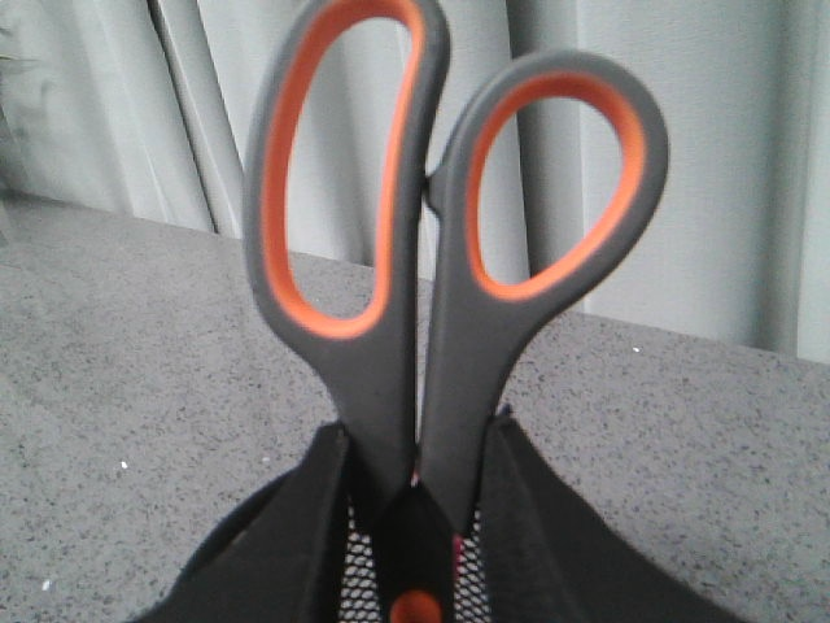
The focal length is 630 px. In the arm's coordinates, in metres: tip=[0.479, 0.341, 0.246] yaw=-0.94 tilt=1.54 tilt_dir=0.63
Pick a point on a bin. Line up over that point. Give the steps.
Bin: pixel (470, 588)
Going straight down, the gripper lands at: (423, 470)
Error right in the image: about 0.005 m
Error up in the image: about 0.008 m (as if seen from straight overhead; perspective puts the point's pixel below the landing spot)
Image right, in the arm's axes = (cos(yaw), sin(yaw)) = (cos(-0.94), sin(-0.94)) = (0.590, -0.808)
Image up, in the arm's axes = (-sin(yaw), cos(yaw)) = (0.808, 0.590)
Move = error right * image right + error up * image up = 0.005 * (0.590, -0.808) + 0.008 * (0.808, 0.590) = (0.009, 0.001) m
New position = tip + move = (0.479, 0.341) + (0.009, 0.001) = (0.488, 0.342) m
Distance to move = sqrt(0.009^2 + 0.001^2) = 0.009 m
Lined up to begin with (within 0.02 m)? 0.009 < 0.02, so yes
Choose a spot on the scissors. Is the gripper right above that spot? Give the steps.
Scissors: pixel (454, 305)
Going straight down, the gripper lands at: (423, 470)
Error right in the image: about 0.010 m
Error up in the image: about 0.012 m
Image right, in the arm's axes = (cos(yaw), sin(yaw)) = (cos(-0.94), sin(-0.94)) = (0.590, -0.808)
Image up, in the arm's axes = (-sin(yaw), cos(yaw)) = (0.808, 0.590)
Move = error right * image right + error up * image up = 0.010 * (0.590, -0.808) + 0.012 * (0.808, 0.590) = (0.016, -0.001) m
New position = tip + move = (0.479, 0.341) + (0.016, -0.001) = (0.495, 0.340) m
Distance to move = sqrt(0.016^2 + (-0.001)^2) = 0.016 m
Lined up (within 0.02 m)? 0.016 < 0.02, so yes
